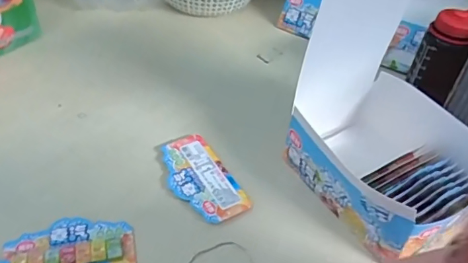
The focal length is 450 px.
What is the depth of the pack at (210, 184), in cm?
59.4
